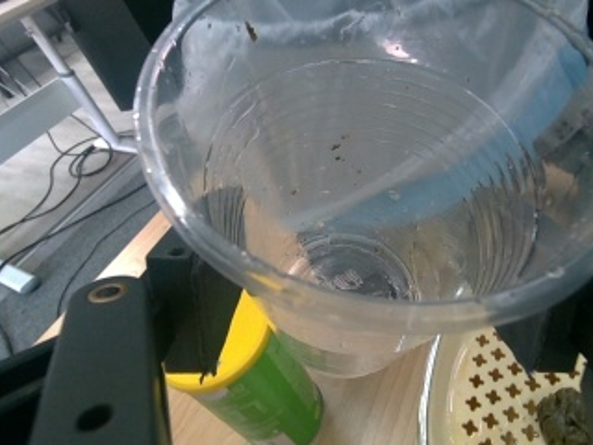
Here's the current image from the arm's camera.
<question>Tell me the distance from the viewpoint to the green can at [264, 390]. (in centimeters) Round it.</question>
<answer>Depth: 24 centimeters.</answer>
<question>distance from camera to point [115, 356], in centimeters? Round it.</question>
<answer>About 6 centimeters from the camera.</answer>
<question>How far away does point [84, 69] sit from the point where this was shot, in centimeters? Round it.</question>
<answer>Somewhere near 282 centimeters.</answer>
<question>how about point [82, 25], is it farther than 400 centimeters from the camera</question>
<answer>No.</answer>
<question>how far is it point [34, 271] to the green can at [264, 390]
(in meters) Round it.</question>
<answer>Around 1.66 meters, point to point.</answer>
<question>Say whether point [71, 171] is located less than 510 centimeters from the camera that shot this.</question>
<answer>Yes.</answer>
